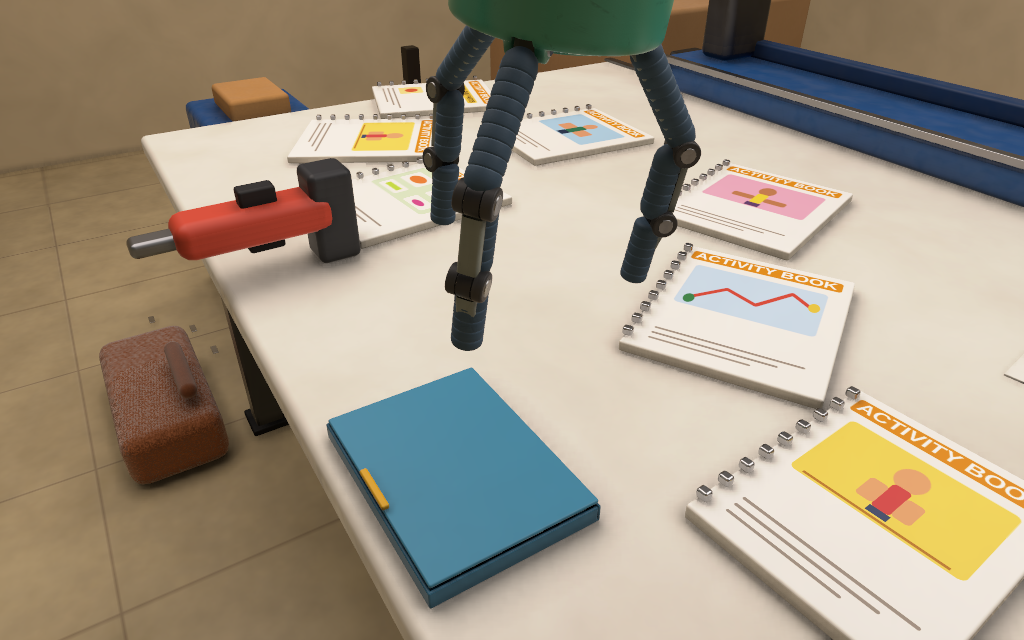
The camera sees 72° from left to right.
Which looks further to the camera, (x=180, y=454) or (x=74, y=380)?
(x=74, y=380)

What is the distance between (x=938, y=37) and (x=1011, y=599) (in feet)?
12.974

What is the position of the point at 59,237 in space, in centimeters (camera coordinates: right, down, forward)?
(-172.9, -31.5, 267.1)

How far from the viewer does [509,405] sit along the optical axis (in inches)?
28.22

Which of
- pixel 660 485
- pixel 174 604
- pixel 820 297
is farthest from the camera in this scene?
pixel 174 604

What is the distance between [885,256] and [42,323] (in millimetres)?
2319

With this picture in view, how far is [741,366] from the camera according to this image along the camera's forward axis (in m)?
0.750

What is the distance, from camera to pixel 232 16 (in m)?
3.413

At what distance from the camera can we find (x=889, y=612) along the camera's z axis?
1.648 feet

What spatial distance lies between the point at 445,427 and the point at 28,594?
4.018 ft

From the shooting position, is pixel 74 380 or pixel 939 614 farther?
pixel 74 380

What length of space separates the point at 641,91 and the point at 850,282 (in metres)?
0.948

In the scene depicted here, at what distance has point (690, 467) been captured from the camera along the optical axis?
644 mm

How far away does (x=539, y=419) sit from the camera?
699 mm

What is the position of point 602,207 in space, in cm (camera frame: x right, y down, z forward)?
(14.6, -18.1, 112.6)

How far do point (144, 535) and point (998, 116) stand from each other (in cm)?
189.8

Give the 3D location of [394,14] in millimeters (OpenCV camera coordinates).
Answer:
(-643, -1672, 3828)

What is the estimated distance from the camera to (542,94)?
5.478 feet

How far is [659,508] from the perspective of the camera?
0.603 metres

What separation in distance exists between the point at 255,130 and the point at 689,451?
1168 mm

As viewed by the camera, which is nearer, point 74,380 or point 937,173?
point 937,173

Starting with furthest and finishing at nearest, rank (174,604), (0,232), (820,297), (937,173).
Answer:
(0,232)
(174,604)
(937,173)
(820,297)

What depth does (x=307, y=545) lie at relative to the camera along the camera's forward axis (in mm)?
1473
